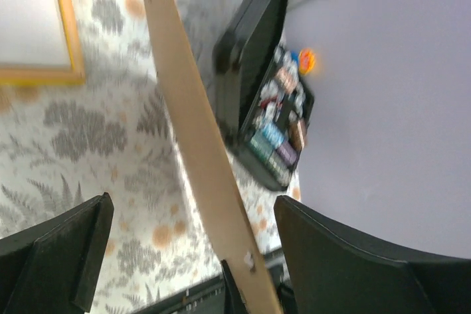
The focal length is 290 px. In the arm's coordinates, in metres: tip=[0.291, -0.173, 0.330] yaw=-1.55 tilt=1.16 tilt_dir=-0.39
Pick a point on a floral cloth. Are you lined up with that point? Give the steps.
Floral cloth: pixel (24, 149)
Where the gripper would land if it went straight down: (38, 198)
Offset right in the picture: about -0.021 m
Offset up in the picture: about 0.064 m
Picture right, in the arm's axes = (cos(yaw), sin(yaw)) = (cos(-1.55), sin(-1.55)) = (0.021, -1.000)
Picture up, in the arm's axes = (-sin(yaw), cos(yaw)) = (1.000, 0.021)
Move = offset right * picture right + offset up * picture up = -0.021 * (0.021, -1.000) + 0.064 * (1.000, 0.021) = (0.064, 0.022) m
Goal = tip + move = (0.291, -0.173) + (0.064, 0.022) = (0.355, -0.151) m
Distance to move = sqrt(0.064^2 + 0.022^2) = 0.068 m
Lined up (within 0.02 m)? 0.068 >= 0.02, so no
